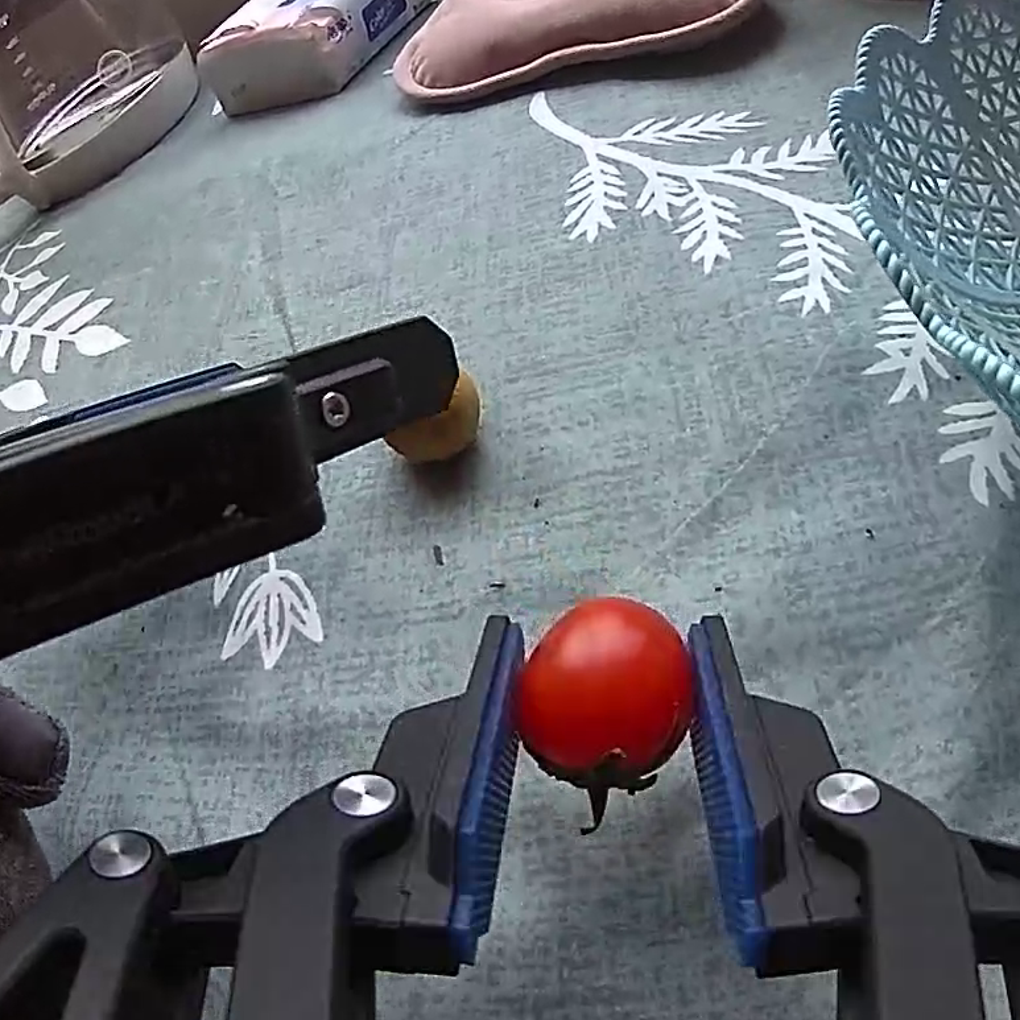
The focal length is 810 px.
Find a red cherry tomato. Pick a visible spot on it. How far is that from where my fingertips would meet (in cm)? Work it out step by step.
Where the fingertips would meet: at (604, 665), depth ≈ 12.9 cm
Red cherry tomato: at (610, 673), depth ≈ 10.4 cm
Forward = object depth - fingertip depth = 10.4 - 12.9 = -2.5 cm
Right of the fingertips ≈ 0.1 cm
Down from the fingertips ≈ -0.6 cm
Total distance = √(forward² + right² + down²) = √((-2.5)² + 0.1² + (-0.6)²) = 2.6 cm
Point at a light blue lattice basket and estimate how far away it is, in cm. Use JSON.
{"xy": [962, 132], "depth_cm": 18.9}
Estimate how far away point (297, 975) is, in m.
0.052
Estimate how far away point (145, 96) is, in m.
0.429
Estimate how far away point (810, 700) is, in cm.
13.7
